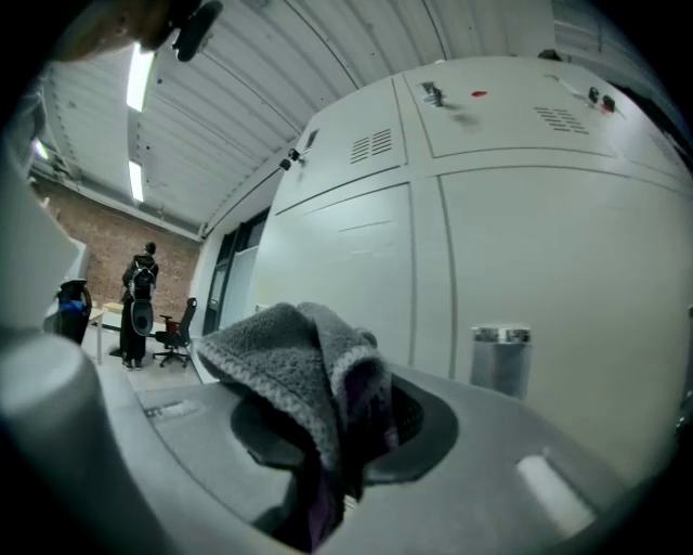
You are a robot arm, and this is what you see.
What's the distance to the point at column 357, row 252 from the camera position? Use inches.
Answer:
6.6 inches
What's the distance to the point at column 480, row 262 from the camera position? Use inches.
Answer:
4.0 inches
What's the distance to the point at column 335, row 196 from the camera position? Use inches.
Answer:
8.5 inches
